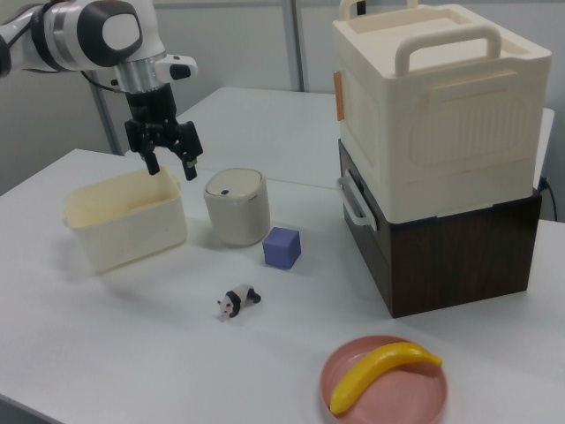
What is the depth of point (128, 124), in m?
0.943
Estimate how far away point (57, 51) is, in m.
0.748
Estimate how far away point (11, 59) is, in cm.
74.6
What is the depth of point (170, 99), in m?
0.888
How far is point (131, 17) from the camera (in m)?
0.769
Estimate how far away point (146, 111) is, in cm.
87.0
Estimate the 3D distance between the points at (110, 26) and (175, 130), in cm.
20.7
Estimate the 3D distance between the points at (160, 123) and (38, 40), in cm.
22.1
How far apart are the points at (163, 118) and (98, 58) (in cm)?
16.3
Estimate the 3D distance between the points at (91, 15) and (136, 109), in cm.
18.1
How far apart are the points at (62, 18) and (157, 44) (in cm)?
15.3
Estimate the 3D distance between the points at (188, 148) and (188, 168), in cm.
4.5
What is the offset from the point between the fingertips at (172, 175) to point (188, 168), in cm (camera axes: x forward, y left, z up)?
-4.3, -3.6, 0.9
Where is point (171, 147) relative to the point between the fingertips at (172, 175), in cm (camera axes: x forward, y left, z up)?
-6.2, -1.1, 4.2
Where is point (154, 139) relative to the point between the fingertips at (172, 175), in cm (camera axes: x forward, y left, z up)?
-4.0, 2.4, 6.0
